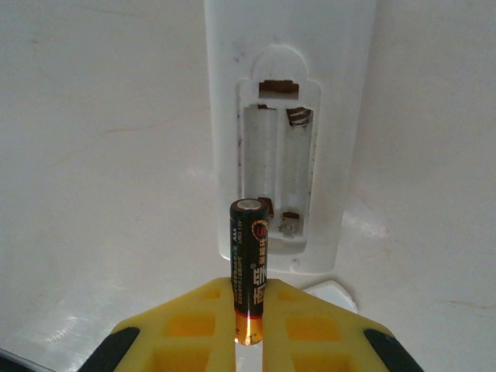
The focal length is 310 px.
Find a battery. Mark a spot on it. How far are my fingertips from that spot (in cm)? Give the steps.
Where the fingertips would meet: at (250, 294), depth ≈ 9.4 cm
Battery: at (248, 264), depth ≈ 7.8 cm
Ahead = object depth - fingertip depth = 7.8 - 9.4 = -1.6 cm
Right of the fingertips ≈ -0.1 cm
Down from the fingertips ≈ -1.3 cm
Distance = √(ahead² + right² + down²) = √((-1.6)² + (-0.1)² + (-1.3)²) = 2.1 cm
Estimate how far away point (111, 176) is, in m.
0.15
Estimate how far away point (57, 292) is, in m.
0.21
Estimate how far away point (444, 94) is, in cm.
9.6
